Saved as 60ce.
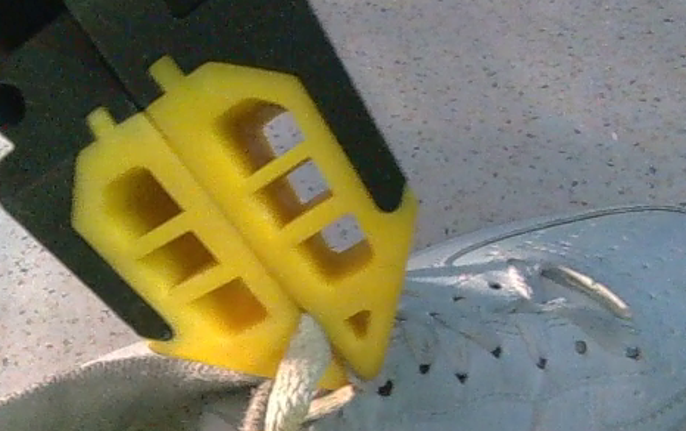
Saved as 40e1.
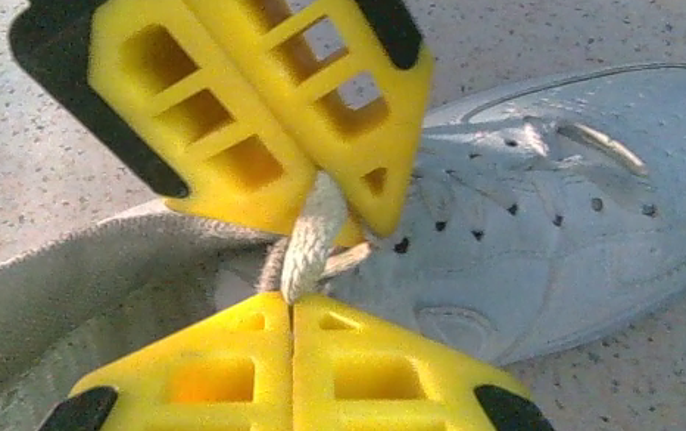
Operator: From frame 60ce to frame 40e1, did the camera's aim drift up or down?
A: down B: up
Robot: A
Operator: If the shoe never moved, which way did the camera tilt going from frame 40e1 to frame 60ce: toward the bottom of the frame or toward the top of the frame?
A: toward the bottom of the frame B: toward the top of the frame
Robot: B
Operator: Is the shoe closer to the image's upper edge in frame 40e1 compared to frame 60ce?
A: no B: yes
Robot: B
